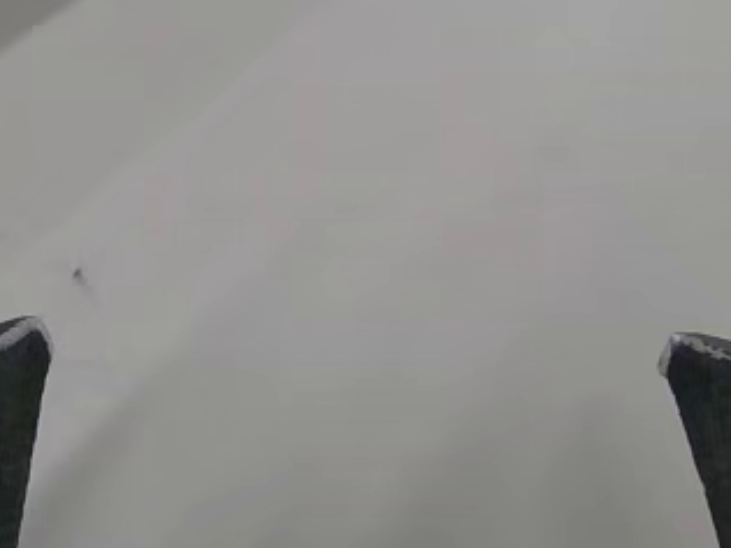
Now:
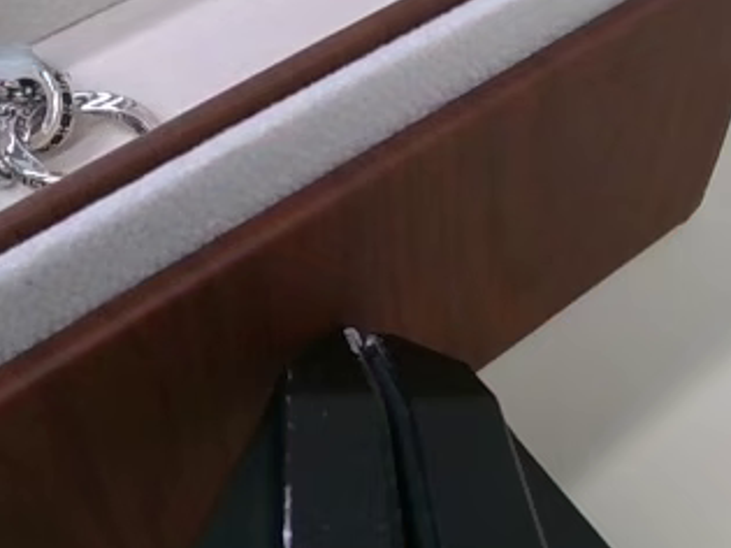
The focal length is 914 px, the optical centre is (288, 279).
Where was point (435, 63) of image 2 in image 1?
out of view
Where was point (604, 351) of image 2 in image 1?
out of view
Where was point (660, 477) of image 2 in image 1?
out of view
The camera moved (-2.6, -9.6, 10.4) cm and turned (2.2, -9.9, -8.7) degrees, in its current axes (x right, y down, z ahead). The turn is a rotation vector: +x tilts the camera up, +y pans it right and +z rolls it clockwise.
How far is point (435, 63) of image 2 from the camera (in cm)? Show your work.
Match in image 1: out of view, so can't triangulate
Depth by eye ≈ 9.1 cm
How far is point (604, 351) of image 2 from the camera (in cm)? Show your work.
Match in image 1: out of view, so can't triangulate
Depth by eye ≈ 14.0 cm
